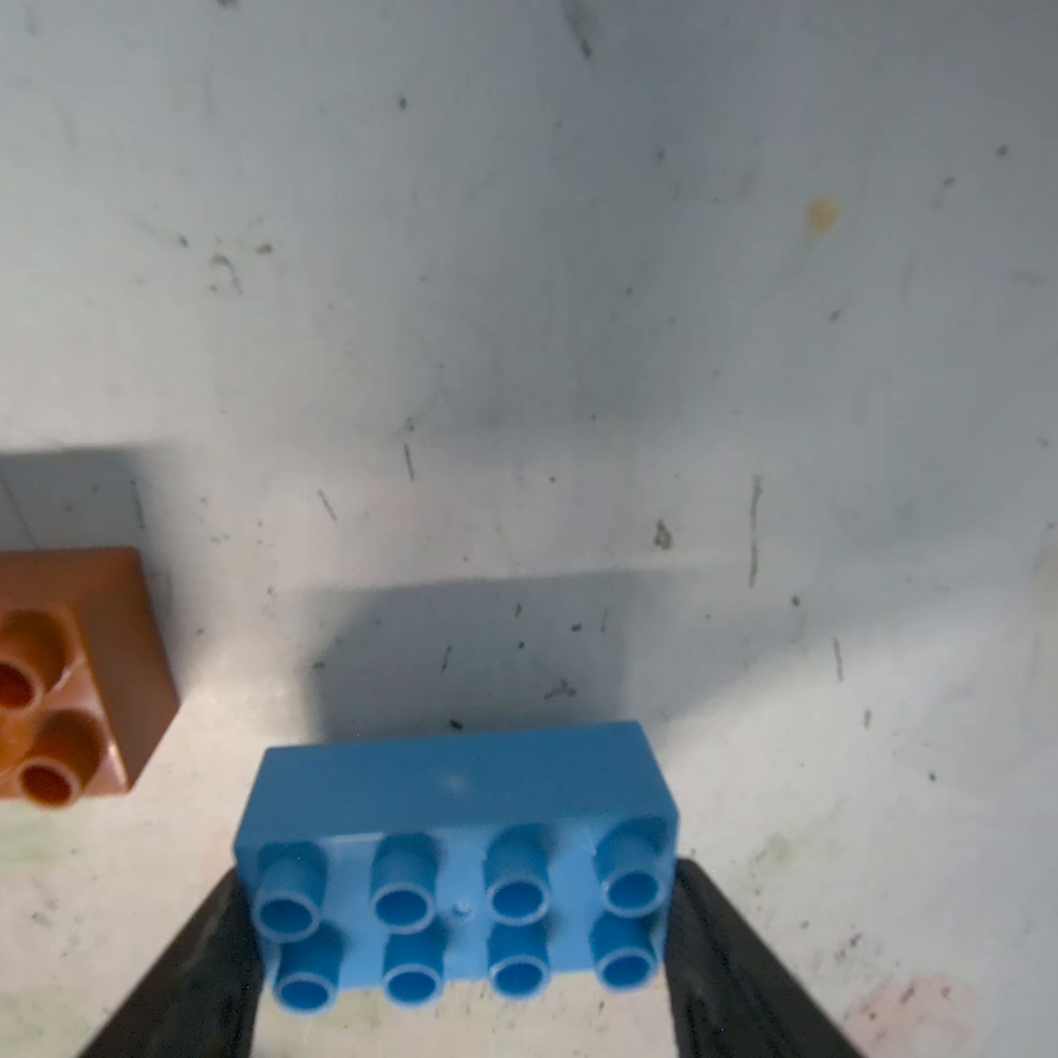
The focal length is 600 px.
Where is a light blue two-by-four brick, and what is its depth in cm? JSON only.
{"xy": [460, 857], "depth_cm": 8.4}
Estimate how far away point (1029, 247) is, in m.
0.082
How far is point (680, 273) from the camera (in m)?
0.083
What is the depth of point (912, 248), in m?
0.082
